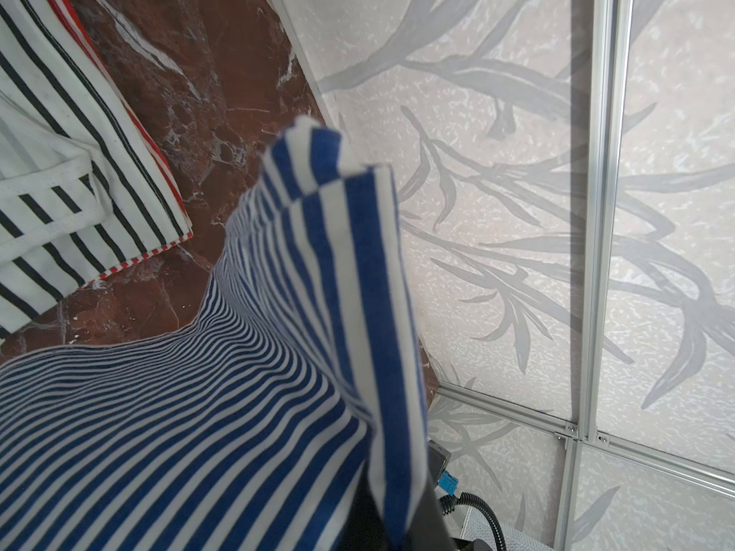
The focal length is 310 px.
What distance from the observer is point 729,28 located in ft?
0.792

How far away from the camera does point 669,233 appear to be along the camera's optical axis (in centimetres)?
36.2

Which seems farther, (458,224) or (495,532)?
(458,224)

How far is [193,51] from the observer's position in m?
0.362

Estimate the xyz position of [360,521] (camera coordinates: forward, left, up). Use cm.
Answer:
(6.3, 0.1, -4.7)

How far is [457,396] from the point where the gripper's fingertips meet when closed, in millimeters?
895

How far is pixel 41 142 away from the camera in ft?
0.821

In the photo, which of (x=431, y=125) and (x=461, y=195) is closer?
(x=431, y=125)

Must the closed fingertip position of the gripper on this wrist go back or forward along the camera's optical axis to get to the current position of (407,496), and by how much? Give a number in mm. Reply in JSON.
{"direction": "back", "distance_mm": 29}

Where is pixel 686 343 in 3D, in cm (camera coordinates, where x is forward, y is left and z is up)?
(43.9, -50.0, -9.9)

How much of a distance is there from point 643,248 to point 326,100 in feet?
1.707

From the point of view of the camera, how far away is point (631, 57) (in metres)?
0.286

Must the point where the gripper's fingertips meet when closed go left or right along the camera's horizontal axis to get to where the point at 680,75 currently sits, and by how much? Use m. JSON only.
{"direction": "right", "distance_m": 0.298}

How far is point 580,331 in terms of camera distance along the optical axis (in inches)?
21.28

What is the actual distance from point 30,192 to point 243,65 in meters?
0.263

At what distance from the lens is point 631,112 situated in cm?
31.2

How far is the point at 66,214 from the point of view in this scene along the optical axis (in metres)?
0.257

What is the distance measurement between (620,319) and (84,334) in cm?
70.3

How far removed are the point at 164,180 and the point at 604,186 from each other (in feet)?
1.556

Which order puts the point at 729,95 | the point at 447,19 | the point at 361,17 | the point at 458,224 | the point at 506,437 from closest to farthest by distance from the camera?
the point at 729,95, the point at 447,19, the point at 361,17, the point at 458,224, the point at 506,437

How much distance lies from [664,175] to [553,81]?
0.165m

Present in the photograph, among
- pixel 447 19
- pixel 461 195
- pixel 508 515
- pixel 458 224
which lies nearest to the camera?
pixel 447 19

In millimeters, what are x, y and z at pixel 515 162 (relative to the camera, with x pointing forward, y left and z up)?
(416, -210, 148)

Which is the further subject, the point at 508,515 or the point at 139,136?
the point at 508,515

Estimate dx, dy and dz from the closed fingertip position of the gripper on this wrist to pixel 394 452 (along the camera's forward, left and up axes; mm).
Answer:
(-19, 2, 9)

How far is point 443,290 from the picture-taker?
678mm

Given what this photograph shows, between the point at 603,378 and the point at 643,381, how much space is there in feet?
0.213
